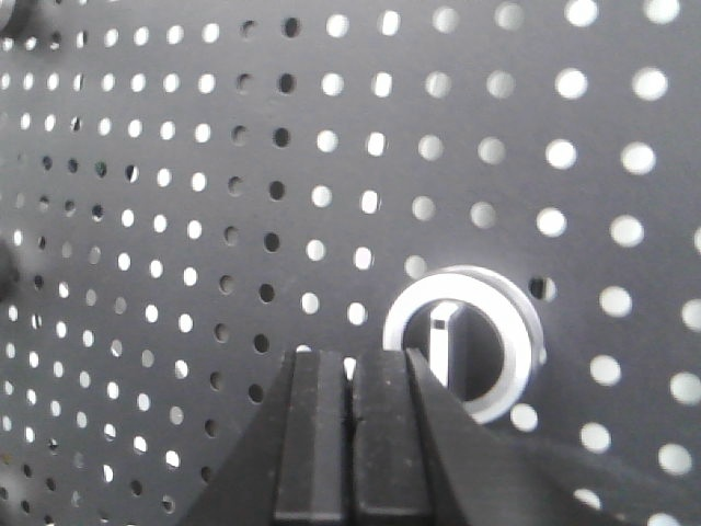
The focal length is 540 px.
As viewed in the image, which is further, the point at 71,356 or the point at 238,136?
the point at 71,356

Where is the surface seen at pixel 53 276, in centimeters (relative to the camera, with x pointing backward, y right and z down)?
(-22.0, -11.9, 1.2)

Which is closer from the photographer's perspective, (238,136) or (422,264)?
(422,264)

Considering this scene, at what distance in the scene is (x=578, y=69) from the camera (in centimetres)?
13.6

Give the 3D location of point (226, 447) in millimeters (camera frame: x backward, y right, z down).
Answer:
(-183, -41, 67)

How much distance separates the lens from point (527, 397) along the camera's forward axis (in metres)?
0.147

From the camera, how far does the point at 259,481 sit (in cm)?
7.2

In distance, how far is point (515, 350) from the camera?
140 millimetres

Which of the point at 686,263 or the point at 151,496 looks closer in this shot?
the point at 686,263

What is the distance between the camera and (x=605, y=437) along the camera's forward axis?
0.138 meters

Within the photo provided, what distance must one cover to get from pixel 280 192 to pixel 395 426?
107mm

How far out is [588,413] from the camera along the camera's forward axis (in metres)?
0.138

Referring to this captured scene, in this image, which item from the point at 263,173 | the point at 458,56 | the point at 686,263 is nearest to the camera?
the point at 686,263

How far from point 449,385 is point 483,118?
7.1 centimetres

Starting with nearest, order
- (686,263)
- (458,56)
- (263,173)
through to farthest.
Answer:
(686,263) → (458,56) → (263,173)

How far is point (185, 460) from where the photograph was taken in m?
0.191

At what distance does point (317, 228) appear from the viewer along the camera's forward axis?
0.553 ft

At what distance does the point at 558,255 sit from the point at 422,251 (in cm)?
3.6

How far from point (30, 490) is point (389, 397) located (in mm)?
209

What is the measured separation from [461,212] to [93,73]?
0.474 ft

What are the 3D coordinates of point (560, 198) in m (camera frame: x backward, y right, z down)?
(-0.138, 0.054, -0.012)

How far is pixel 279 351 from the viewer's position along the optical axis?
175 mm

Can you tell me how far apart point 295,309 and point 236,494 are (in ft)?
0.340
